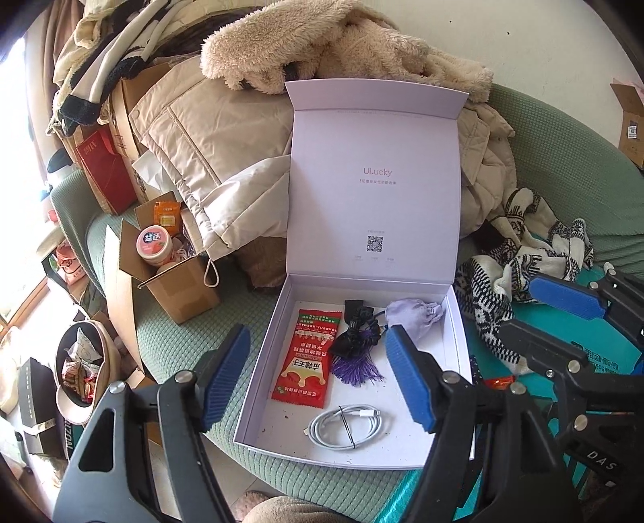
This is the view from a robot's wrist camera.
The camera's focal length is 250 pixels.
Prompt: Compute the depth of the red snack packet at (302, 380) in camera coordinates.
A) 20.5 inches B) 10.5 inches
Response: B

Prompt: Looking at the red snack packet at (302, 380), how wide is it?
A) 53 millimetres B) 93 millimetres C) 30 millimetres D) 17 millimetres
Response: A

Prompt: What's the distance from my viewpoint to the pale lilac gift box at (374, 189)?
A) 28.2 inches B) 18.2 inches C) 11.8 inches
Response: C

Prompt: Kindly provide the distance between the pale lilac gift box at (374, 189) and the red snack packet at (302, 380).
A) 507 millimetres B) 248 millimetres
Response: B

